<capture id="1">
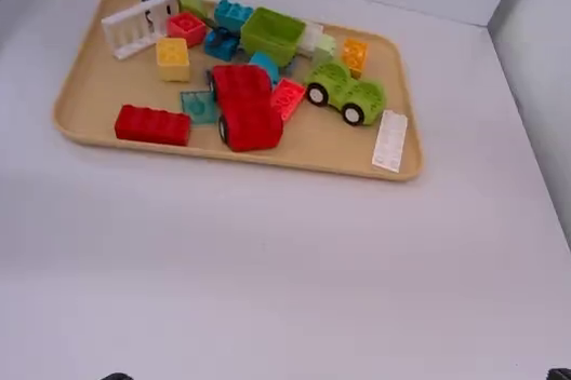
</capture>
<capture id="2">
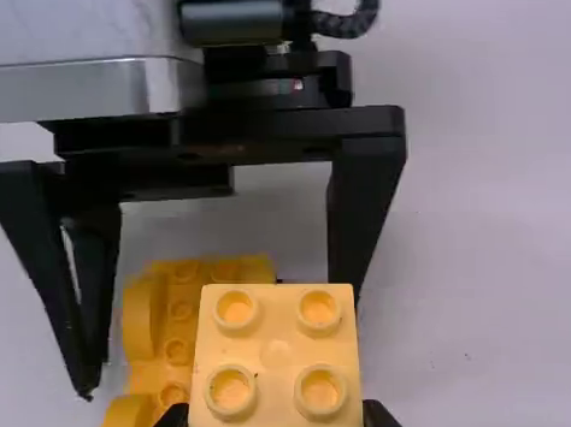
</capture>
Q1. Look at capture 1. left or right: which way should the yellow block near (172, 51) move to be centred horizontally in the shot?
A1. right

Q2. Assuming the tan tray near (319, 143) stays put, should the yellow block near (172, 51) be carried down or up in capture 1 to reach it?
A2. down

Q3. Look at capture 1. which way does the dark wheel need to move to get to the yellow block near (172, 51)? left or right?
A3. left

